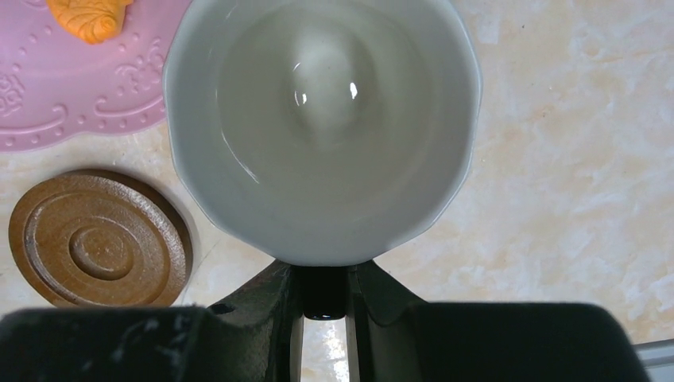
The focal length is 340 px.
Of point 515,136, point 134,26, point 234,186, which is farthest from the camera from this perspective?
point 515,136

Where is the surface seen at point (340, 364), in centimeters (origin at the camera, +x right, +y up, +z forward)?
(0.2, -13.1, 26.4)

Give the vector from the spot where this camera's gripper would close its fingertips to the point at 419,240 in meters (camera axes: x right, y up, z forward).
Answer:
(0.058, -0.011, 0.079)

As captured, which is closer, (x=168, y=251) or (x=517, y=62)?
(x=517, y=62)

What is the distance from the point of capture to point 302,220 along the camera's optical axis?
0.116 metres

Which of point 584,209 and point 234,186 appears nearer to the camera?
point 234,186

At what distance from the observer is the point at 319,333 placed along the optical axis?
253mm

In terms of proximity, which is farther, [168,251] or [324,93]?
[168,251]

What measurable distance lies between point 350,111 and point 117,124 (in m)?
0.131

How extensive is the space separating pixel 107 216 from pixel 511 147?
0.821 feet

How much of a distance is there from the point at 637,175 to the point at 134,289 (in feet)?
1.095

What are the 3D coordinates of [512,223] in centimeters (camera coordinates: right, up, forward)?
(11.5, -2.0, 22.4)

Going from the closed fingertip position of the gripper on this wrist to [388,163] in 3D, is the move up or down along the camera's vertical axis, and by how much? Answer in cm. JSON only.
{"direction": "up", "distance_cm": 3.1}

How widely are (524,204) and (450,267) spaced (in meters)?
0.063

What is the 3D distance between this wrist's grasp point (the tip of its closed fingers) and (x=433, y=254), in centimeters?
11.0

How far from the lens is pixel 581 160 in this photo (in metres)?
0.210

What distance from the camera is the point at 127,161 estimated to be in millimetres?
207

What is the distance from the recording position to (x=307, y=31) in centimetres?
12.0

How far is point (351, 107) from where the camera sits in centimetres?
13.2

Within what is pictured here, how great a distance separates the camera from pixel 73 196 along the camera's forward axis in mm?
204

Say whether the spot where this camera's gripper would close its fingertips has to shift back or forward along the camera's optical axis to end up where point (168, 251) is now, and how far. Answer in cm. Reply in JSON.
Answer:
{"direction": "forward", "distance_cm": 6.9}

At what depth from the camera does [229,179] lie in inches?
4.42

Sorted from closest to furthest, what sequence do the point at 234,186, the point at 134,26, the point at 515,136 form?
the point at 234,186 → the point at 134,26 → the point at 515,136

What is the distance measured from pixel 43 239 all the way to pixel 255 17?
0.209 m

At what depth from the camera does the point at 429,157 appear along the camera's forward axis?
0.111 m

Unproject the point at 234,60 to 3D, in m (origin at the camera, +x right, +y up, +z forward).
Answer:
(-0.034, 0.043, 0.112)

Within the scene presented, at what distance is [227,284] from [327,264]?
0.154 metres
